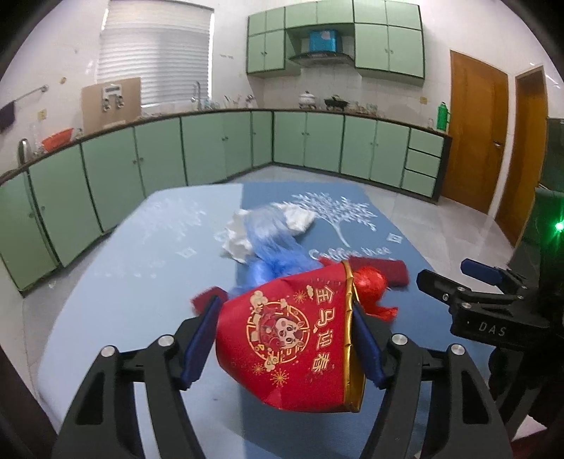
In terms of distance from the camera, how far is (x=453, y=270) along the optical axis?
1015 millimetres

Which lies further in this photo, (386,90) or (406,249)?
(386,90)

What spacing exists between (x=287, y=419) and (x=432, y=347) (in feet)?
0.539

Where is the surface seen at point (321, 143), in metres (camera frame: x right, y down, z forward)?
(0.452, -1.116, 2.308)

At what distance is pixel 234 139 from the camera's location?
2.046m

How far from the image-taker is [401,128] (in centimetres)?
173.4

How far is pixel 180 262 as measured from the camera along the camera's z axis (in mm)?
285

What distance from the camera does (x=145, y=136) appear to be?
1248 mm

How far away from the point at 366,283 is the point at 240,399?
0.158 m

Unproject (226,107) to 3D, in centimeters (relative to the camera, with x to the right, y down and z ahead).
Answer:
(-71.3, -170.5, 233.2)

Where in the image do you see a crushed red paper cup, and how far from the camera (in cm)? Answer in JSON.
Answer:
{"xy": [293, 339], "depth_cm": 9.2}

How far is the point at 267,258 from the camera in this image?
0.219 meters

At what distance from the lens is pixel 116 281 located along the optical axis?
0.239 metres

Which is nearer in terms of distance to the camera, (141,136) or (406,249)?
(406,249)

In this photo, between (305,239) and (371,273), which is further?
(305,239)

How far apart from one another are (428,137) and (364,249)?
212.9 cm

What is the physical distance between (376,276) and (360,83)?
2.911 m

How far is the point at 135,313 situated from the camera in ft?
0.661
